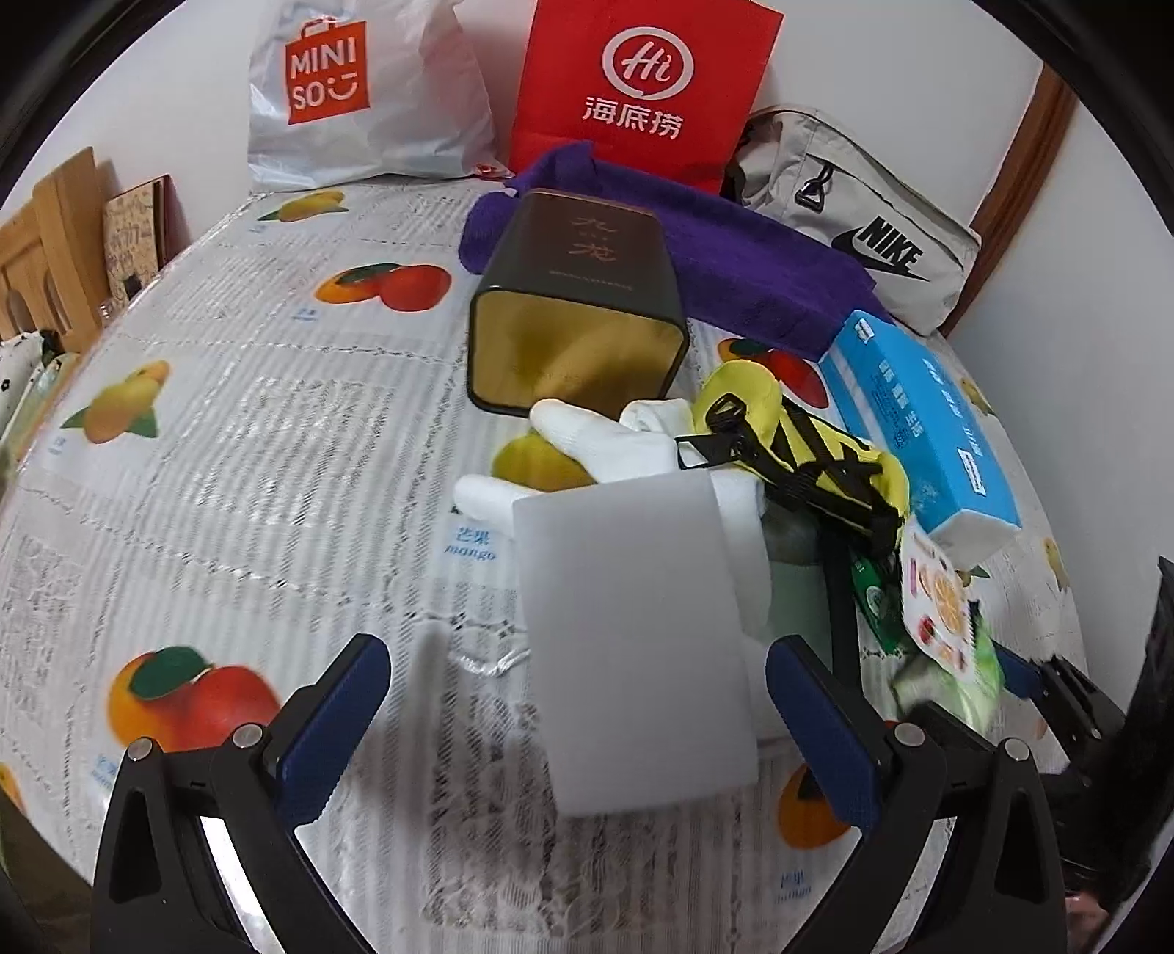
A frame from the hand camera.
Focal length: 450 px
the white sponge block at x=625, y=584 width: 4.9 cm
nearest to cam (the white sponge block at x=625, y=584|the grey Nike bag): the white sponge block
distance camera to the purple towel: 36.2 cm
dist the grey Nike bag at x=805, y=173 to the purple towel at x=723, y=240: 14.3 cm
